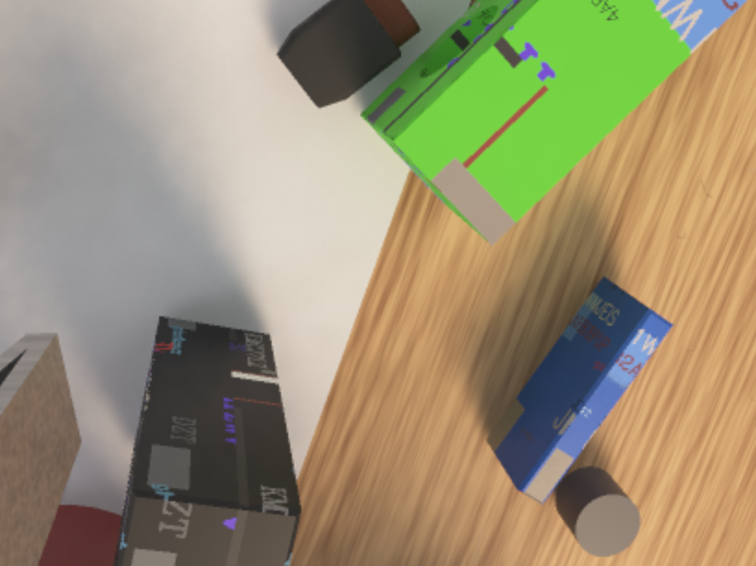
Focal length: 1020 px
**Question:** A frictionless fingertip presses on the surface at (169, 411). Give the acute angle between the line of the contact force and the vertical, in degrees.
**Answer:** 90

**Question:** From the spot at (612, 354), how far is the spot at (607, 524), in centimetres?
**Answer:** 5.2

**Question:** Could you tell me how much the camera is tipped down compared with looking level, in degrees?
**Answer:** 72

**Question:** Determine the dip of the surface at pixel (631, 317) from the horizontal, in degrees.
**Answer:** 89

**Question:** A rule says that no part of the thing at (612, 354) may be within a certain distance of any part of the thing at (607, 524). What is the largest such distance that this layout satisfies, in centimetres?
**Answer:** 1.8

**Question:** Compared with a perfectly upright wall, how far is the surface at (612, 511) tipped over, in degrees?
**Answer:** 90

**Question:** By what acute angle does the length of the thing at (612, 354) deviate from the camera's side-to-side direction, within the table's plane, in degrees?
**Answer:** 55

